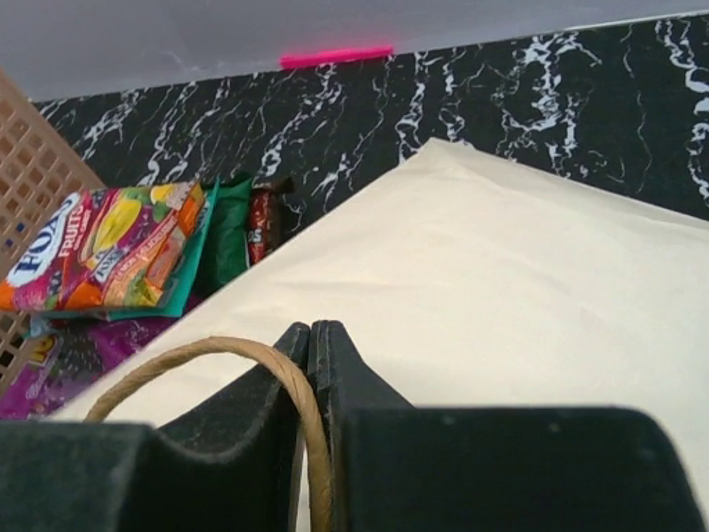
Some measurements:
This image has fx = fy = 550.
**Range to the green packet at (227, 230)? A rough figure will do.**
Approx. 463 mm.

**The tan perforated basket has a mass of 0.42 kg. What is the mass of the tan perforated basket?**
0.42 kg

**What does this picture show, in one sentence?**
It shows a dark gripper over a cream paper item with a brown cord handle on a black marbled surface, with colourful packets and a tan perforated basket to the left.

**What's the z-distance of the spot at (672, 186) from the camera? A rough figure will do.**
Approx. 455 mm.

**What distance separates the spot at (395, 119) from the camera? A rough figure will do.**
Approx. 606 mm.

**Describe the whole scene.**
A large cream-coloured paper item with a twisted brown cord handle lies on a black surface with white marble veining, with the dark gripper jaws in front of it. On the left, colourful snack packets, including a fruit-themed one, sit beside a tan perforated plastic basket. A bright pink strip lies at the back, against a pale grey wall.

